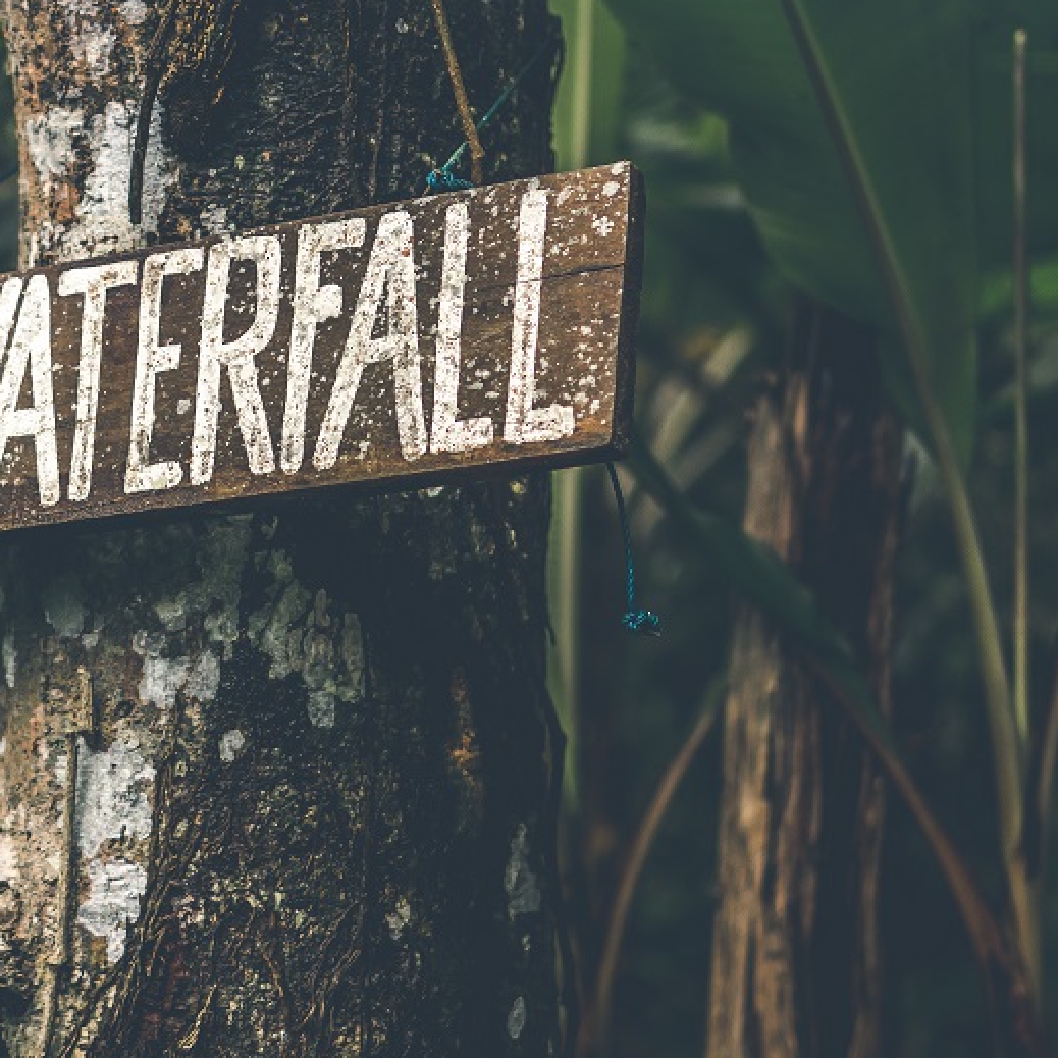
Query: Can the hand, opened 2.2 centimeters, get around the green plant stalk seen at (1022, 372)? Return a boolean.
Result: True
Query: Work out how far the green plant stalk seen at (1022, 372) is from the camera's viewpoint. Use cm. Leave out the unit.
Result: 182
